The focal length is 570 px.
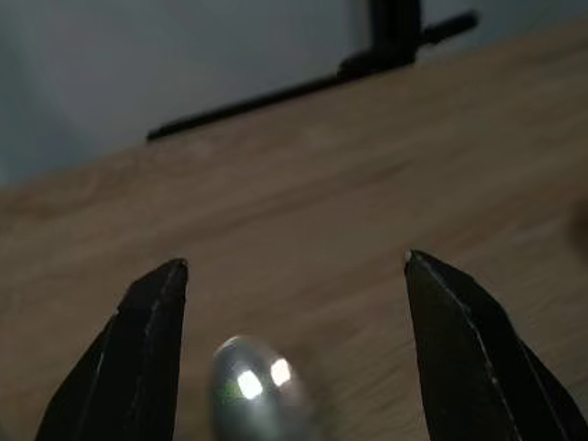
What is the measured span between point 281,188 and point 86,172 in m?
0.175

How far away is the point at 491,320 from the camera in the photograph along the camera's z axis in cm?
8.5

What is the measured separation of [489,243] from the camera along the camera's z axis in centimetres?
31.8

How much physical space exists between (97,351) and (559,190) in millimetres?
330

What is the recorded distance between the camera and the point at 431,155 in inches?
15.98

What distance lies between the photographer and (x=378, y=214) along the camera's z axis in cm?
35.6

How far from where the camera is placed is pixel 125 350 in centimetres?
7.6

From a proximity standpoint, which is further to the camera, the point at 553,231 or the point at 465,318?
the point at 553,231

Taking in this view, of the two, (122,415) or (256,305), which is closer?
(122,415)

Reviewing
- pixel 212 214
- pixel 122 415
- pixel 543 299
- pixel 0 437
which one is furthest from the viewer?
pixel 212 214

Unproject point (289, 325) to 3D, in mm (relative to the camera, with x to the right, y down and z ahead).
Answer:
(-3, 51, 285)

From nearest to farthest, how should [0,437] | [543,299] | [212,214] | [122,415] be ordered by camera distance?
[122,415]
[0,437]
[543,299]
[212,214]

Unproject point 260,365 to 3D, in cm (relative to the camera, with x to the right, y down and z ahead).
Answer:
(-1.4, 5.9, 23.7)

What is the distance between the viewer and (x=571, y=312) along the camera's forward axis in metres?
0.269

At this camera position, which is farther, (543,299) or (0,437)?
(543,299)

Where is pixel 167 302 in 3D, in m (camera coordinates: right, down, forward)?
(-0.020, 0.013, 0.090)

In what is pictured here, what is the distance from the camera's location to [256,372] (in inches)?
9.18

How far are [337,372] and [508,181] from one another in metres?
0.182

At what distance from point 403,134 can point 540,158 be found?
0.098 m

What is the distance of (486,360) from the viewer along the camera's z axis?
0.078 m

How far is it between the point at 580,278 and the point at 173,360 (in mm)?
249

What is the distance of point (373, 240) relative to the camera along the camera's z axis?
0.334m

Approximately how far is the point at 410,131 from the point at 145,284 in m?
0.373
